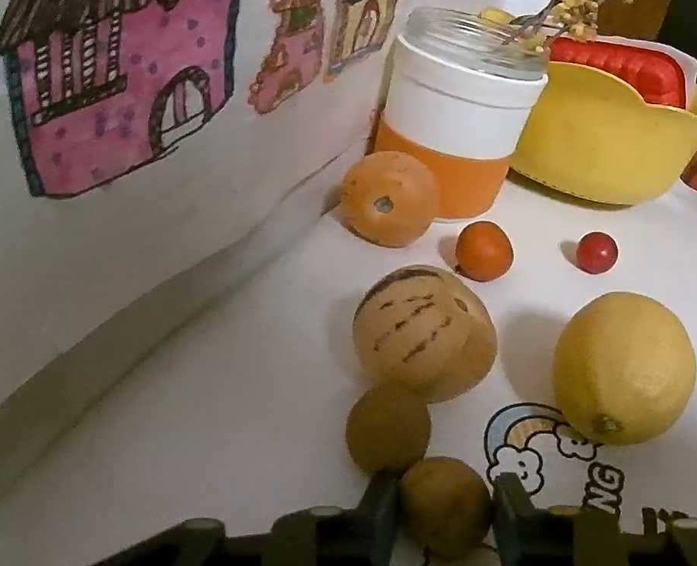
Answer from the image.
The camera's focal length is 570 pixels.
Q1. Estimate the real-world distance between the yellow bowl at (615, 142) and the small orange tomato at (484, 250). [cm] Roughly is fine.
A1. 13 centimeters

Q2. Estimate the real-world distance between the point at (123, 301) and the orange fruit at (389, 198). [cm] Roughly is fine.
A2. 15 centimeters

Q3. Estimate the real-world distance between the striped tan melon at (424, 331) and the red cherry tomato at (596, 252). [cm] Roughly is fine.
A3. 17 centimeters

Q4. Estimate the real-world distance between the point at (430, 532) and the small brown round fruit at (445, 505). [cm] Roughly is fine.
A4. 1 centimeter

Q5. Estimate the real-world distance between the point at (96, 524) and the point at (225, 100). [cm] Roughly is fine.
A5. 13 centimeters

Q6. Estimate the real-world distance between the large lemon at (623, 368) and the point at (311, 501). [cm] Roughly is fine.
A6. 11 centimeters

